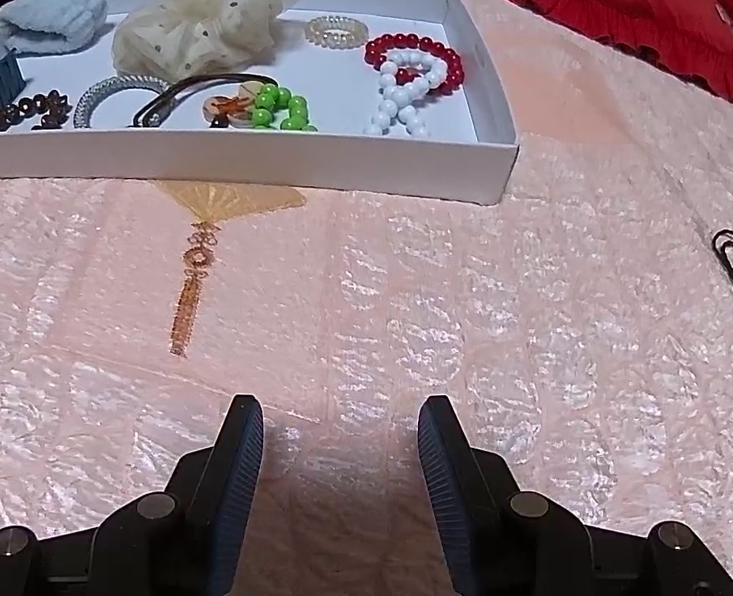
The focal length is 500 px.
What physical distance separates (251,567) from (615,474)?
123mm

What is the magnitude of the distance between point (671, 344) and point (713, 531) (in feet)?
0.269

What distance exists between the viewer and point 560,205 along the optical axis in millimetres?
228

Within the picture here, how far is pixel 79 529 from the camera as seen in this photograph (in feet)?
0.397

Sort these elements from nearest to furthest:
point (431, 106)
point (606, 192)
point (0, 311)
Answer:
1. point (0, 311)
2. point (606, 192)
3. point (431, 106)

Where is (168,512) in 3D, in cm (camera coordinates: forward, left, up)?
(7.0, 3.1, -3.4)

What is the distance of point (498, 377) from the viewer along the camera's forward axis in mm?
170

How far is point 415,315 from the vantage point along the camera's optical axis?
18.2 centimetres

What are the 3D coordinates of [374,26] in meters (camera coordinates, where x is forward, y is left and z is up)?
(0.320, -0.008, 0.194)

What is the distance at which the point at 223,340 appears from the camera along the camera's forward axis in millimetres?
166

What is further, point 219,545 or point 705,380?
point 705,380

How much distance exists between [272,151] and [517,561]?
175 millimetres

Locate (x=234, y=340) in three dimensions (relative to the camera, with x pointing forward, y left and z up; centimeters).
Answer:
(16.7, 4.5, -1.5)

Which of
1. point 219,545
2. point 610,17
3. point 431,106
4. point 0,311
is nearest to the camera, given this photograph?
point 219,545

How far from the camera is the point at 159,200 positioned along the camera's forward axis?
20.1 centimetres

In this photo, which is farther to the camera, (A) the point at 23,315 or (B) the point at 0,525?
(A) the point at 23,315

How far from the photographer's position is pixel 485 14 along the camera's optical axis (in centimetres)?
34.5

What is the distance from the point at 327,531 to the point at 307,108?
0.204m

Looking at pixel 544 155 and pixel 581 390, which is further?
pixel 544 155

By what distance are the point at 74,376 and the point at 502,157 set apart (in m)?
0.187

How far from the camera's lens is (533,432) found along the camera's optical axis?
159 mm

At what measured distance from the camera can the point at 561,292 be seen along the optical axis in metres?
0.196

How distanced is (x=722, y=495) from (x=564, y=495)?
0.075 m
